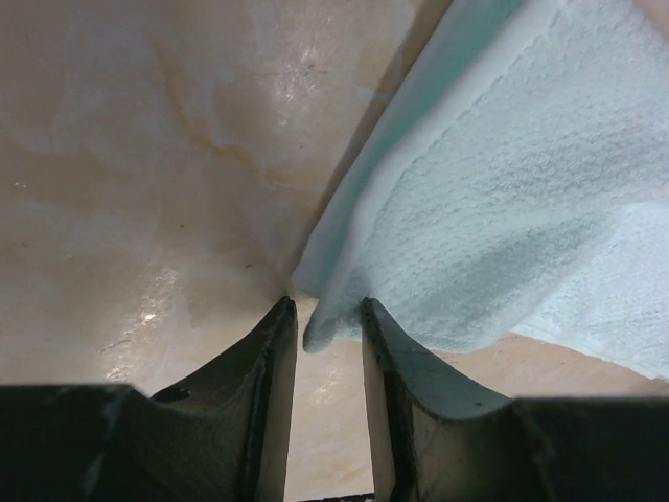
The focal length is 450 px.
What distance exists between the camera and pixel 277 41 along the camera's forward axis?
0.310ft

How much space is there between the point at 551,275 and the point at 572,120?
0.233 feet

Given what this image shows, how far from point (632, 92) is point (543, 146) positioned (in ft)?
0.105

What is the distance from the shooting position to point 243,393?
2.90 inches

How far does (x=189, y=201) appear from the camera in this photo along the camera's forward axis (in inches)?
4.38

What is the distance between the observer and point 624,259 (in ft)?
0.702

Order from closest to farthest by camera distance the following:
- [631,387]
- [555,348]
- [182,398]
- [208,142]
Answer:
[182,398] < [208,142] < [555,348] < [631,387]

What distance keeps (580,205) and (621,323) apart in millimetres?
136

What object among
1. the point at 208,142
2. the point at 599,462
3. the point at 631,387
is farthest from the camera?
the point at 631,387

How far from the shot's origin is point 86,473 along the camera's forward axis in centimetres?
2.9

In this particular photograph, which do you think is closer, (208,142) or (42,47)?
(42,47)

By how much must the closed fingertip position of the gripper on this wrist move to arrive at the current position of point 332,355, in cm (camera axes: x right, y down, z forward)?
(0.1, 2.2, 3.2)

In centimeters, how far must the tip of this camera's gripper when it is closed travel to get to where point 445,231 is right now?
4.7

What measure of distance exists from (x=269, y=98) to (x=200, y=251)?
4.6 centimetres

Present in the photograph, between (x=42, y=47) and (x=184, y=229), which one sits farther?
(x=184, y=229)

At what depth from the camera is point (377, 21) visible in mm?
100

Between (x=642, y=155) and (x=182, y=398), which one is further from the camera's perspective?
(x=642, y=155)

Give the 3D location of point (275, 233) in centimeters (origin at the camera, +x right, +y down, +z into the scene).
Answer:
(-1.7, -0.5, 12.9)

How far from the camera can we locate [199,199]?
112 mm

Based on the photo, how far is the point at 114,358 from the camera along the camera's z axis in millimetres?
136

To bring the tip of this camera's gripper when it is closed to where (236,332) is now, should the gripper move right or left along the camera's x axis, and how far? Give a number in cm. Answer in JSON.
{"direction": "left", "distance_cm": 3.0}

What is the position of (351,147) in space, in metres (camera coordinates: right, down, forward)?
(0.004, -0.027, 0.119)

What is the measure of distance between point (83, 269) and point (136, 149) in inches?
1.43

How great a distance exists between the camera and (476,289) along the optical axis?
0.178m

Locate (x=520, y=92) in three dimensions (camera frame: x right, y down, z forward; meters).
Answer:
(0.051, -0.044, 0.124)

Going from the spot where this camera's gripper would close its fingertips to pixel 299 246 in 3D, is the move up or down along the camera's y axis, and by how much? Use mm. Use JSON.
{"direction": "up", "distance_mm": 21}

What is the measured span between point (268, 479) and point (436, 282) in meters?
0.105
